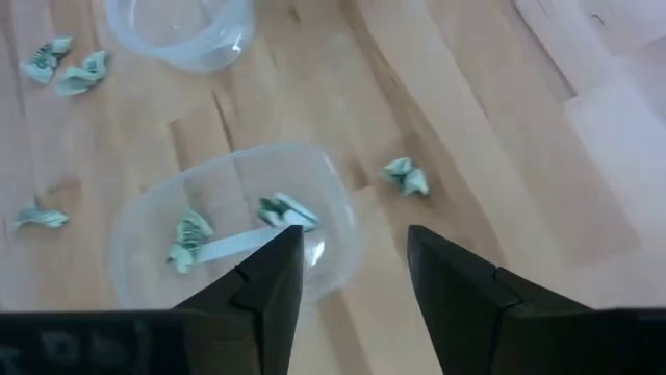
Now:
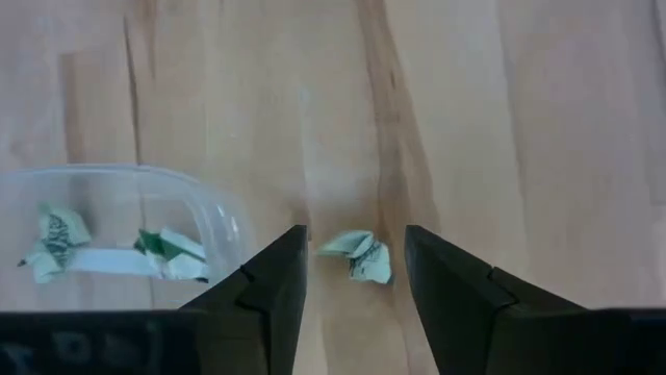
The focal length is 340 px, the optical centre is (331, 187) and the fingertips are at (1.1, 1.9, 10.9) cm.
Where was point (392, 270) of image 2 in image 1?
[428, 186]
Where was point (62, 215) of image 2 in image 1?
[191, 218]
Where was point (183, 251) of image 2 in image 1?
[291, 207]
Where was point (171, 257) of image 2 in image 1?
[284, 212]
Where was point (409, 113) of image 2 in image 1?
[408, 95]
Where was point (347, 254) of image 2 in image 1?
[397, 175]
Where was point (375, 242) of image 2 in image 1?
[412, 165]
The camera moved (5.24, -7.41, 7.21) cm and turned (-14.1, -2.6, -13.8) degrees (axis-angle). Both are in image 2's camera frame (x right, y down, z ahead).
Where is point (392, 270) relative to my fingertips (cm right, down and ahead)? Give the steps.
In image 1: (428, 186)
Lens distortion: small
With the camera's turn undone = (428, 186) rotated by (14.1, 2.6, 13.8) degrees = (455, 127)
Parallax in y = 127 - 270 = -143 px
Pixels from centre = 127 - 187 = -60 px
Depth = (focal length * move down - pixels from centre * move ahead) / parallax = (340 * (-7.41) - (-60) * 7.21) / (-143) = (-2519.4 - (-432.6)) / (-143) = -2086.8 / (-143) = 14.6 cm
Right of the camera = (x - centre x) * depth / focal length = (392 - 331) * 14.6 / 340 = 2.6 cm
Down from the camera = (y - centre y) * depth / focal length = (270 - 187) * 14.6 / 340 = 3.6 cm
Offset = (right, down, depth) - fingertips = (2.6, 3.6, 14.6) - (1.1, 1.9, 10.9) = (1.5, 1.7, 3.7) cm
Would closing now pinch that exact spot? no
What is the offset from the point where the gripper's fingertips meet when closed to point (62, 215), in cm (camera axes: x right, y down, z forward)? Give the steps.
In image 1: (191, 218)
Lens distortion: small
With the camera's turn undone = (191, 218) rotated by (14.1, 2.6, 13.8) degrees = (213, 102)
Parallax in x = 213 - 62 = 151 px
Pixels from centre = 213 - 331 = -118 px
Depth = (focal length * move right - pixels from centre * move ahead) / parallax = (340 * 5.24 - (-118) * 7.21) / 151 = (1781.6 - (-850.78)) / 151 = 2632.38 / 151 = 17.4 cm
Right of the camera = (x - centre x) * depth / focal length = (62 - 331) * 17.4 / 340 = -13.8 cm
Down from the camera = (y - centre y) * depth / focal length = (215 - 187) * 17.4 / 340 = 1.4 cm
Offset = (right, down, depth) - fingertips = (-13.8, 1.4, 17.4) - (1.1, 1.9, 10.9) = (-14.9, -0.5, 6.5) cm
Would closing now pinch that exact spot? no
